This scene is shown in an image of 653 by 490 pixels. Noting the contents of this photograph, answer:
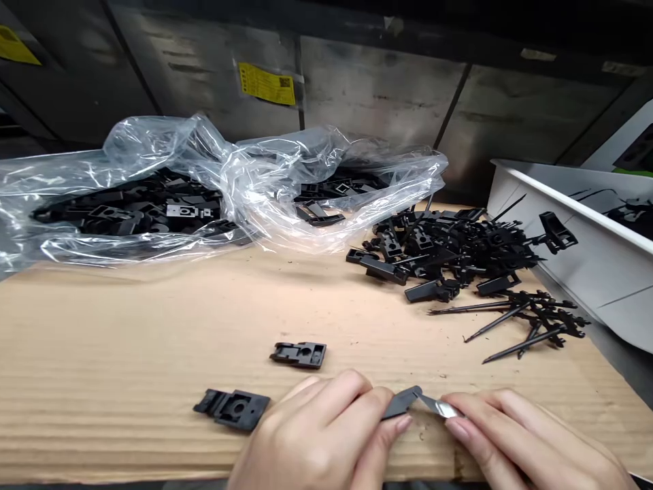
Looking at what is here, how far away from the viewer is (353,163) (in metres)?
0.402

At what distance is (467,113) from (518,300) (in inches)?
16.63

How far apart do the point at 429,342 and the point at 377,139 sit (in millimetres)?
374

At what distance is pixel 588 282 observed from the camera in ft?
0.655

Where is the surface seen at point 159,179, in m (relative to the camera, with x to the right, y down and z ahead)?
(-0.237, -0.127, 0.369)

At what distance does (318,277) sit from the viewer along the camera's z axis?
9.76 inches

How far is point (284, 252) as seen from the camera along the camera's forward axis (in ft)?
0.924

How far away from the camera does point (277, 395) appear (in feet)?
0.518

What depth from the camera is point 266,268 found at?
26.0 centimetres

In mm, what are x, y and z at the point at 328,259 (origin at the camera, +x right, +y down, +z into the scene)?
(4, 23, 270)

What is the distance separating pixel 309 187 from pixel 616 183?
2.072ft

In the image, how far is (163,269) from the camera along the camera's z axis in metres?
0.260

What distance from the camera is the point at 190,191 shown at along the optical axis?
321 mm

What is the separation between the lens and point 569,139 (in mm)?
335

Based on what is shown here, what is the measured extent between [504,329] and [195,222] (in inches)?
14.48

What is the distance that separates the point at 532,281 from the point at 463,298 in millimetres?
122

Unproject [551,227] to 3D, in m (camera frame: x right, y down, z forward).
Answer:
(0.243, -0.026, 0.193)
